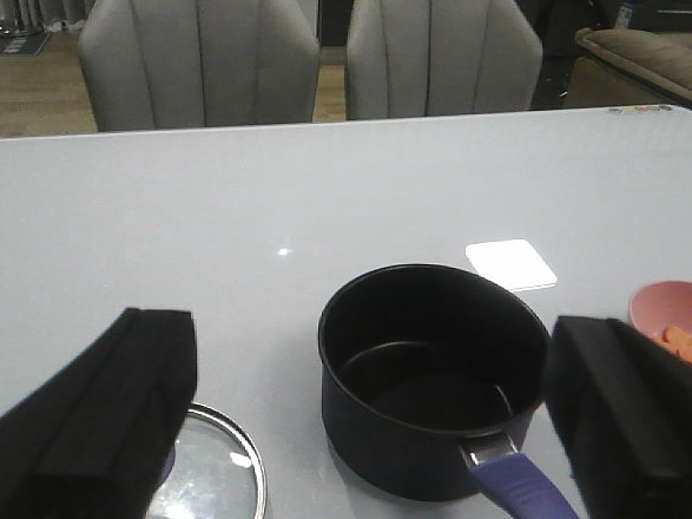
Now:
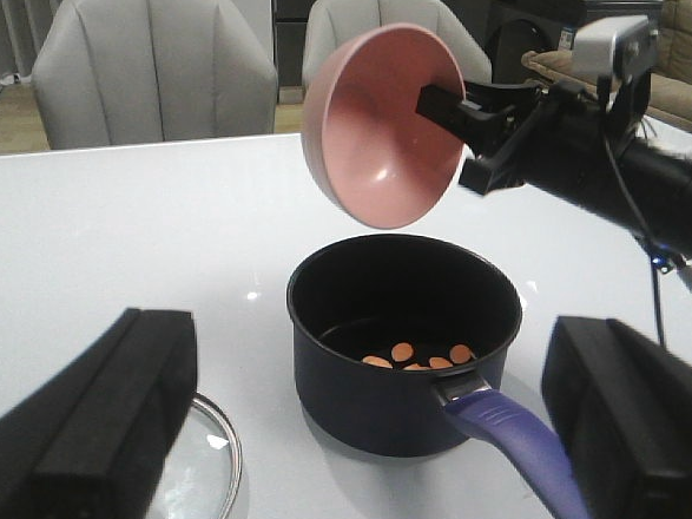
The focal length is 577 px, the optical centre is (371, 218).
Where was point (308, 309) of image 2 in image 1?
[338, 338]
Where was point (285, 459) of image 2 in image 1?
[309, 491]
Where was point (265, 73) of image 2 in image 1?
[308, 49]
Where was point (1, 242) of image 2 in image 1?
[46, 233]
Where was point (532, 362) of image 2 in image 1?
hidden
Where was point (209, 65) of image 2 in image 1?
[253, 38]
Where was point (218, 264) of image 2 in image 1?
[253, 270]
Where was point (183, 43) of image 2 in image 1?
[228, 14]
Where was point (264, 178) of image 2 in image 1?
[302, 173]
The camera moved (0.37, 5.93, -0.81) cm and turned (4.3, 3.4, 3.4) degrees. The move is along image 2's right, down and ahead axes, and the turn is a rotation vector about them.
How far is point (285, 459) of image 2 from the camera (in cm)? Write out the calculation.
Match in image 1: (309, 491)
Lens distortion: small
With the camera's turn undone = (309, 491) rotated by (-4.3, -3.4, -3.4) degrees = (289, 553)
Disparity in y = 553 − 459 = 94 px
Pixels from centre = 553 − 218 = 335 px
Depth = (focal length × move down − pixels from centre × move ahead) ÷ disparity = (577 × 5.93 − 335 × (-0.81)) ÷ 94 = (3421.61 − (-271.35)) ÷ 94 = 3692.96 ÷ 94 = 39.3 cm
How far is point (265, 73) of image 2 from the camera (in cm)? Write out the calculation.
Match in image 1: (308, 49)
Lens distortion: small
With the camera's turn undone = (308, 49) rotated by (-4.3, -3.4, -3.4) degrees = (266, 99)
Disparity in y = 99 − 73 = 26 px
Pixels from centre = 99 − 218 = -119 px
Depth = (focal length × move down − pixels from centre × move ahead) ÷ disparity = (577 × 5.93 − (-119) × (-0.81)) ÷ 26 = (3421.61 − 96.39) ÷ 26 = 3325.22 ÷ 26 = 127.9 cm
